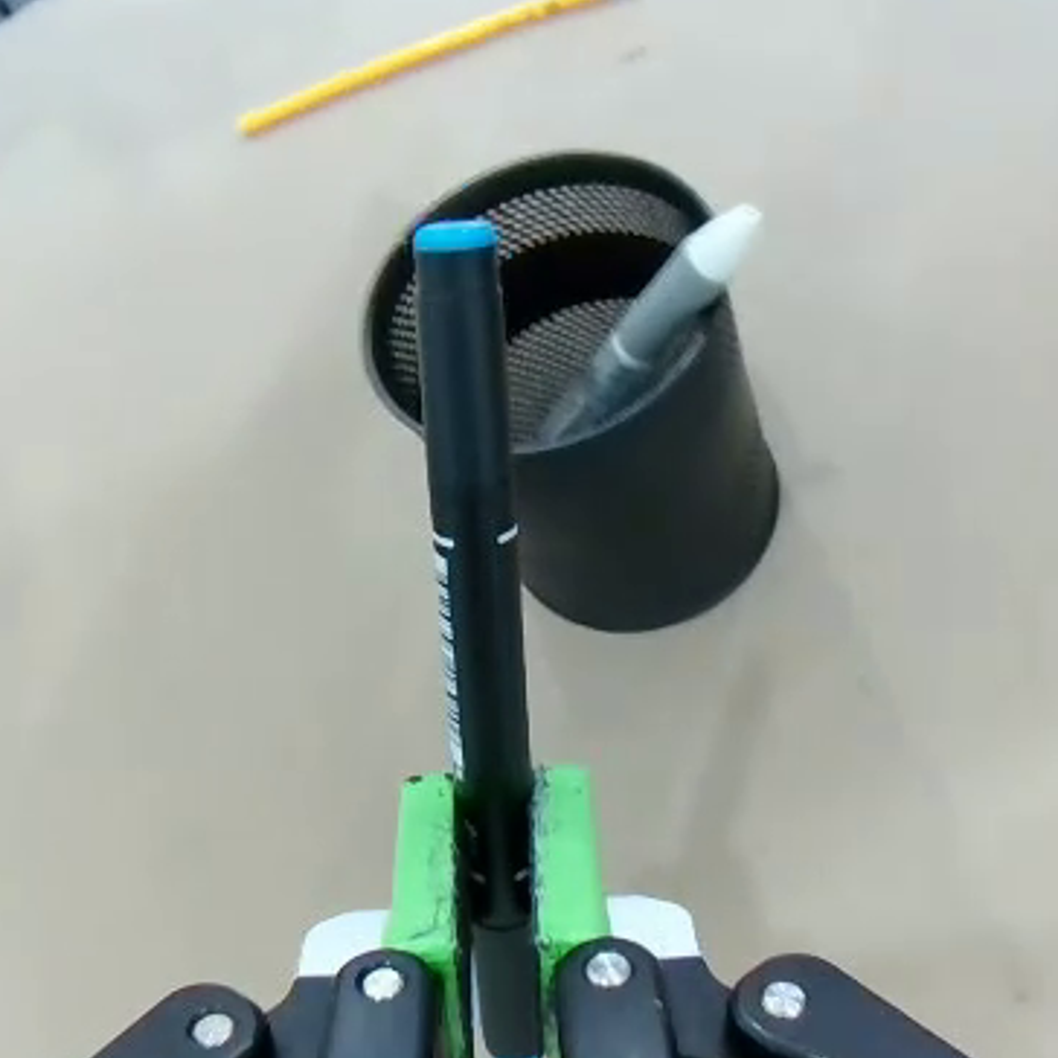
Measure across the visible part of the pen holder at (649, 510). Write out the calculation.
Physical size ≈ 12.1 cm
Edge pixels: (508, 169), (625, 628)
Size in pixels = √((625 − 508)² + (628 − 169)²) = 474 px
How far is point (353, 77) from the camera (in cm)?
41.6
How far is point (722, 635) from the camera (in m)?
0.277
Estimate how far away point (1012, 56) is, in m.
0.315
